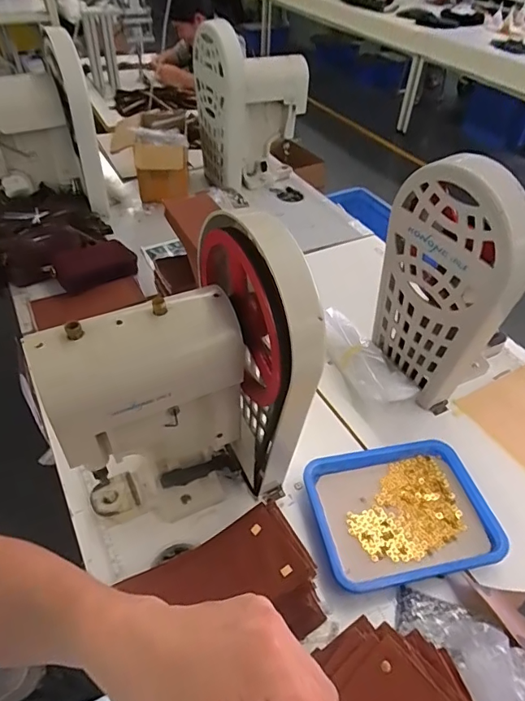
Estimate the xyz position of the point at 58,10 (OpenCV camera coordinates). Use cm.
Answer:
(-95.9, -159.7, 220.2)

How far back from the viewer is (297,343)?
598mm

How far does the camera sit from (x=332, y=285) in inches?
57.00

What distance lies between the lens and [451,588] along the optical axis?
708 mm

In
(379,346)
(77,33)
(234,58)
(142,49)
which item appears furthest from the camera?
(77,33)

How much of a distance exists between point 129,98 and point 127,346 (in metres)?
1.563

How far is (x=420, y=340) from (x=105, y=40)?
6.391 ft

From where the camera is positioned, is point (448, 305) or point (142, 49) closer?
point (448, 305)

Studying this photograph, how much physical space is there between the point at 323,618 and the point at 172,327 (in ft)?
1.519

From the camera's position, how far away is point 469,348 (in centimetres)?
81.8

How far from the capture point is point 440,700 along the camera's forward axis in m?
0.496

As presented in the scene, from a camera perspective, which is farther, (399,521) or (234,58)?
(234,58)

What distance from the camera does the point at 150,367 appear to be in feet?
1.897

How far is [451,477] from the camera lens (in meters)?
0.814

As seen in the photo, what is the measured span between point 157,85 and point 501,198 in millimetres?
1732

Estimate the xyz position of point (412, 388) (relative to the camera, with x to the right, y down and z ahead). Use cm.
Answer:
(30.0, 7.6, 94.0)

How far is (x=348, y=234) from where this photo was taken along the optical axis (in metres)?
1.374

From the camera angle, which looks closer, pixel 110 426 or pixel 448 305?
pixel 110 426

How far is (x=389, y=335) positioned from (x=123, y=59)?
1960 millimetres

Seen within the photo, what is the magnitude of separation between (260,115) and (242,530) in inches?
48.39

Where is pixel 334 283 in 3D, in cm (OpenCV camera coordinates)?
(22.2, -20.7, 144.5)

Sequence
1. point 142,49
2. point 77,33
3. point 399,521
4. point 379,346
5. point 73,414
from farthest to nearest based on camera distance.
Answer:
point 77,33, point 142,49, point 379,346, point 399,521, point 73,414

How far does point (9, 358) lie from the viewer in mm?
2069
